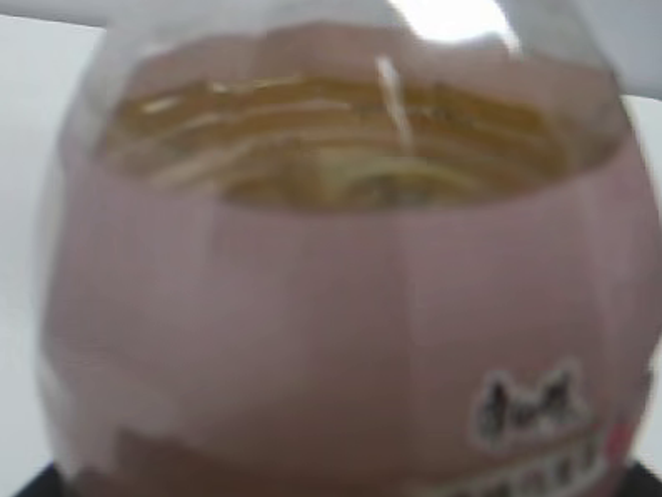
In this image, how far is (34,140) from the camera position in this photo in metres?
0.410

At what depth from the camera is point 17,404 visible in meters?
0.260

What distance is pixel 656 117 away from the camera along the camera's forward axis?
1.552 feet

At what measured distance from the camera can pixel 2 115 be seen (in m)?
0.430

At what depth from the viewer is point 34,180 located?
1.237 ft

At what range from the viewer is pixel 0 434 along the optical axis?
0.818ft

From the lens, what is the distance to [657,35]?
46.6 centimetres

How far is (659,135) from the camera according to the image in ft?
1.477
